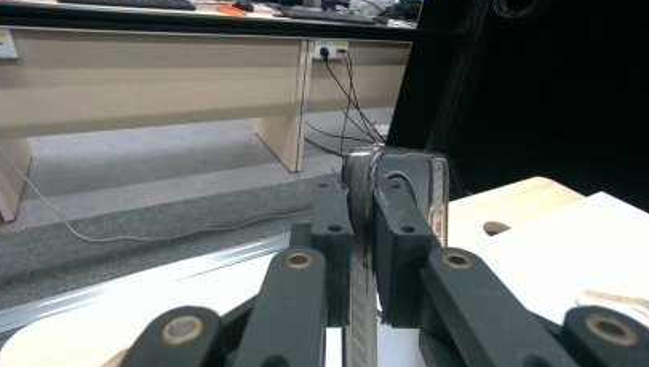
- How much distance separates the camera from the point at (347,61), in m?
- The camera is 1.59 m from the point at (347,61).
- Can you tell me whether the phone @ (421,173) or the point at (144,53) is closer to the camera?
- the phone @ (421,173)
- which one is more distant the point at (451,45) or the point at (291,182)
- The point at (291,182) is further.
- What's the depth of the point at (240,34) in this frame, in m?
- About 0.92 m.
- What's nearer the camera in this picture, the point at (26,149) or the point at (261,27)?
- It looks like the point at (261,27) is nearer.
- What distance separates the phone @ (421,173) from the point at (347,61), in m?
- Just about 1.57 m.
